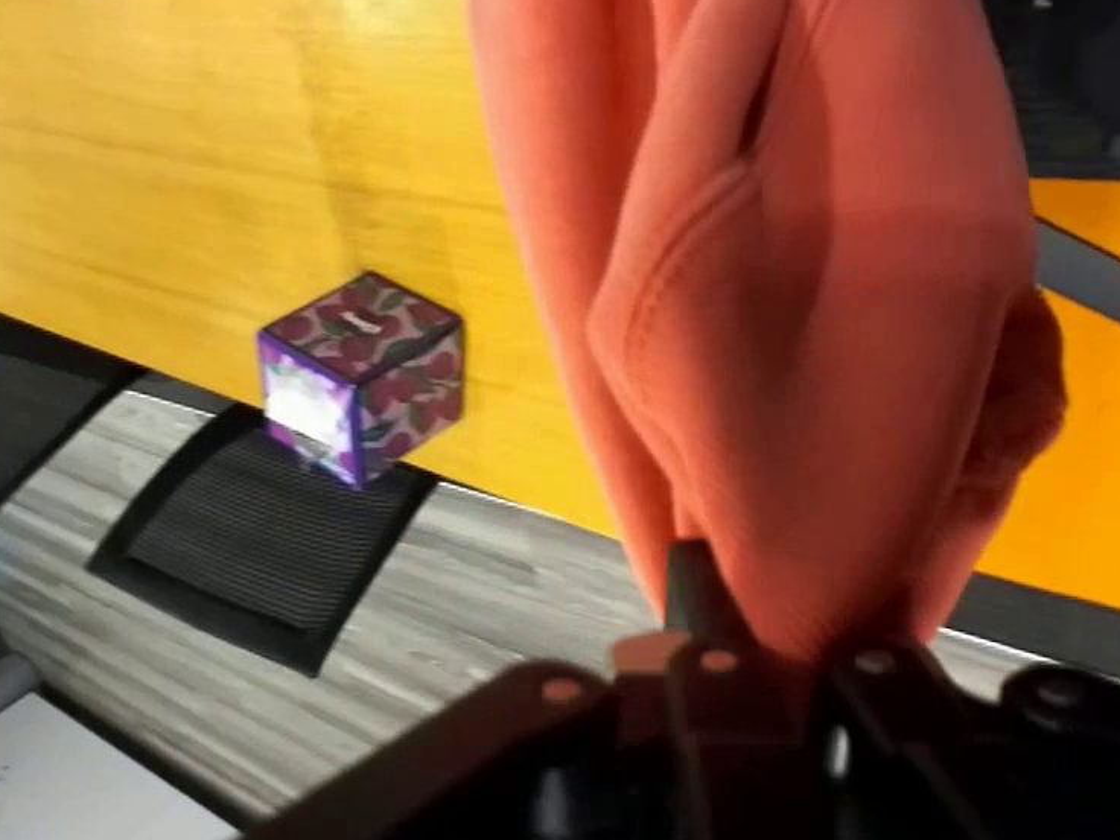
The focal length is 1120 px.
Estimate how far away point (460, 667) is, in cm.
273.3
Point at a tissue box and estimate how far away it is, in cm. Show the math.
Location: (365, 350)
Edges: (275, 436), (449, 310)
Size in the image = √((449 − 275)² + (436 − 310)²) = 215 px
Real size ≈ 18.7 cm
Depth = focal length × real size / size in the image = 1120 × 18.7 / 215 = 97.4 cm
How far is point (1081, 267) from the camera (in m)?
0.743
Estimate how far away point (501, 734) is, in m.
0.112
